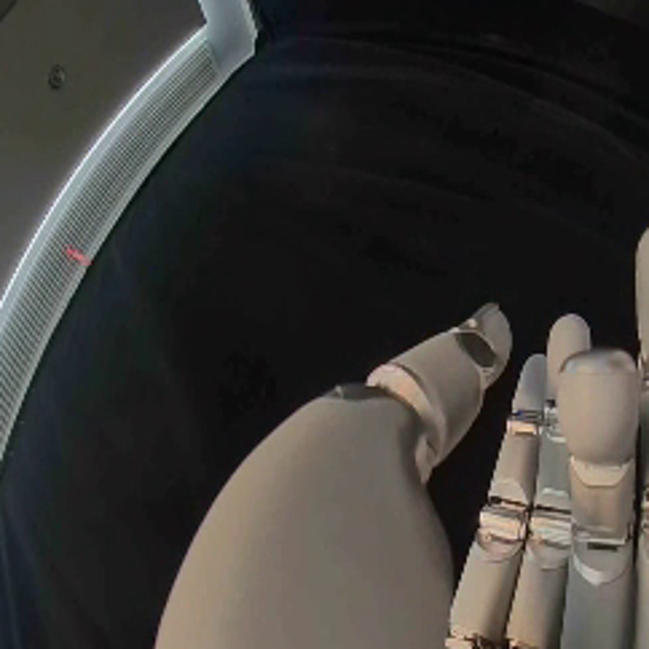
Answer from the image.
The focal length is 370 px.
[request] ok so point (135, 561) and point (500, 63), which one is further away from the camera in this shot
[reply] Point (500, 63) is farther.
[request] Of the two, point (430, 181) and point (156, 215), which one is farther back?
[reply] Probably point (156, 215).
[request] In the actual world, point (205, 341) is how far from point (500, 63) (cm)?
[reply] It comes to 116.4 centimeters.
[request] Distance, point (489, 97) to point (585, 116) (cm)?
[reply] I get 29.6 centimeters.
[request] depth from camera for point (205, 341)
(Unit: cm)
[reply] Around 89.8 centimeters.
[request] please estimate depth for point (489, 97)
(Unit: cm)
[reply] Roughly 100.1 centimeters from the viewpoint.
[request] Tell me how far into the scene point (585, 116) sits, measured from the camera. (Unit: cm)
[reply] Its depth is about 86.6 centimeters.
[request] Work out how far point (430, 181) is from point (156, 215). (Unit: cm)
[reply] Around 93.8 centimeters, point to point.
